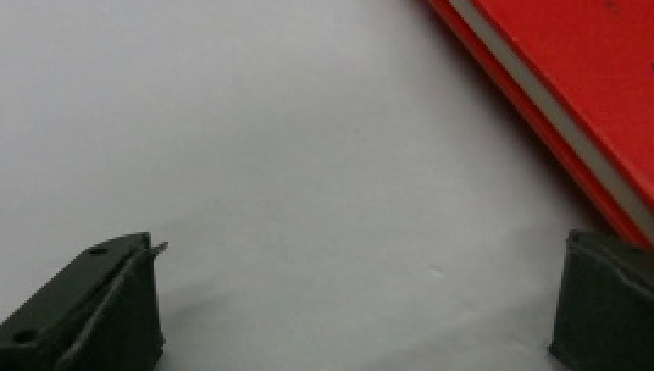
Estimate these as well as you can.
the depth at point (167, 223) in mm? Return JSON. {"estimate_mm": 117}
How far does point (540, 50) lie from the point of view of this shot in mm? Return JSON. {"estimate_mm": 113}
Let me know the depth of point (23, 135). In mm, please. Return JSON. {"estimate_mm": 129}
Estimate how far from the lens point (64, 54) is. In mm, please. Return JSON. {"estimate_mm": 142}
